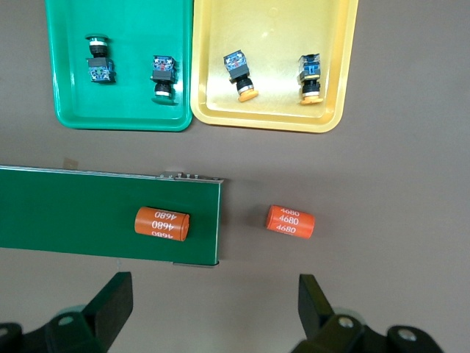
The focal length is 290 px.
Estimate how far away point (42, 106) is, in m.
0.538
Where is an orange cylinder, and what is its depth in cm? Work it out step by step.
Position in the image: (156, 222)
Opposite edges: (135, 218), (188, 228)
Size in pixels = sqrt((188 - 135)^2 + (228 - 218)^2) = 54 px
Actual size ≈ 9.1 cm
Depth = focal length * actual size / size in pixels = 290 * 9.1 / 54 = 48.9 cm
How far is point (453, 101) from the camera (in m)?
0.499
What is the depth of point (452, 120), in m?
0.505
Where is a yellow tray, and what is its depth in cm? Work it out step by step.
Position in the image: (273, 31)
Opposite edges: (192, 60), (348, 66)
Size in pixels = sqrt((348 - 192)^2 + (66 - 60)^2) = 156 px
Actual size ≈ 26.4 cm
Depth = focal length * actual size / size in pixels = 290 * 26.4 / 156 = 49.1 cm
